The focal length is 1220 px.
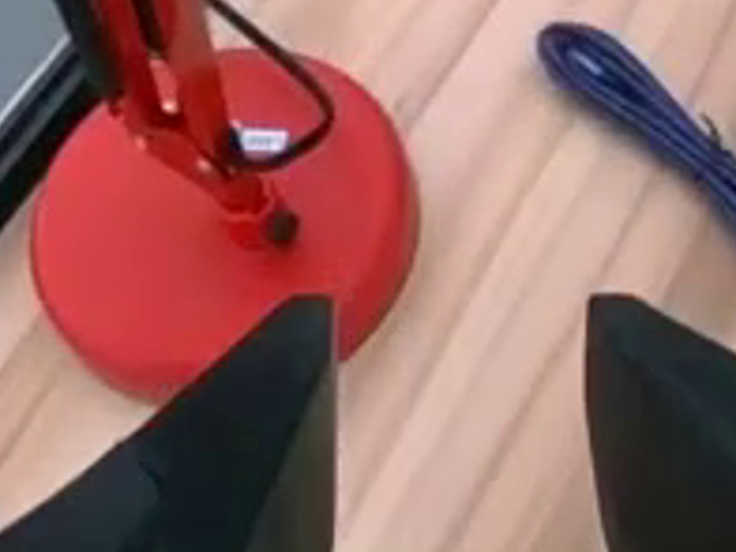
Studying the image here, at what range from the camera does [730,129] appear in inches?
18.03

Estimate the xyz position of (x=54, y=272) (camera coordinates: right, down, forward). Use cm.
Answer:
(-11.6, -0.2, 44.9)

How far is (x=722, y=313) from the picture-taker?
16.69 inches

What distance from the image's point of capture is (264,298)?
42.8cm

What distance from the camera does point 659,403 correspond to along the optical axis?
0.289 feet

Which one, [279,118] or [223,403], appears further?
[279,118]

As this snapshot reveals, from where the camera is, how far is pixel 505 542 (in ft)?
1.313

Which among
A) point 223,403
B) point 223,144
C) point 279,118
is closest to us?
point 223,403

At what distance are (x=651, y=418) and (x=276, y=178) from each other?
0.366m

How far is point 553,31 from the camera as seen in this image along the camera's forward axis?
0.478m

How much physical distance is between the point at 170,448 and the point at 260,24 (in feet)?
1.532

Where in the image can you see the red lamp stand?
(219, 227)

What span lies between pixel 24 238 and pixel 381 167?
152 millimetres

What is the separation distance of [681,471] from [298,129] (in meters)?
0.383

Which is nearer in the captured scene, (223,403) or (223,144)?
(223,403)

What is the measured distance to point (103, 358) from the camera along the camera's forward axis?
1.422 feet

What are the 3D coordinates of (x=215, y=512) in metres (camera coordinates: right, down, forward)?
(-0.008, 0.013, 0.068)

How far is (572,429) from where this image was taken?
414mm
